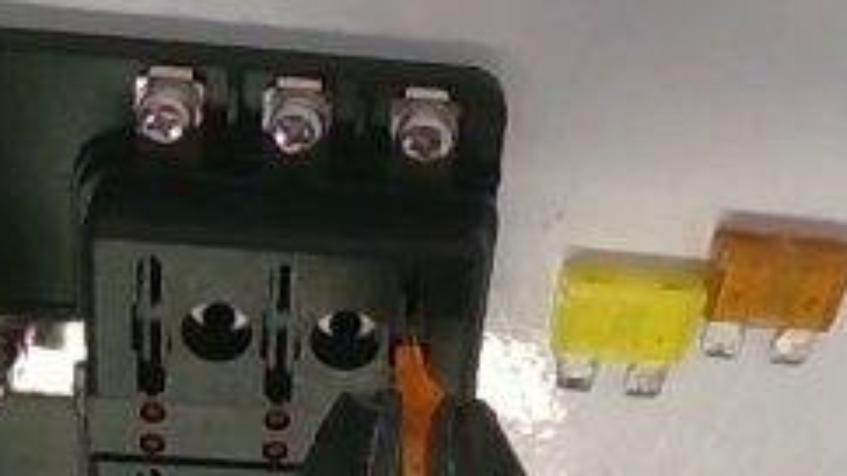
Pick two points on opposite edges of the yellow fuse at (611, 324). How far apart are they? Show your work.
True size ≈ 1.9 cm
Edge pixels: (554, 321), (693, 330)
Size in the image = sqrt((693 - 554)^2 + (330 - 321)^2) = 139 px
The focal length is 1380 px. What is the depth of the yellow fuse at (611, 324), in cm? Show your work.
Depth = focal length * true size / size in the image = 1380 * 1.9 / 139 = 18.9 cm
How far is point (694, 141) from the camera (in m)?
0.172
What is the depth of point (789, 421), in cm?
19.5
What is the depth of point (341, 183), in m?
0.163
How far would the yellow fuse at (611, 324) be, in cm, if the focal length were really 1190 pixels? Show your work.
Depth = focal length * true size / size in the image = 1190 * 1.9 / 139 = 16.3 cm
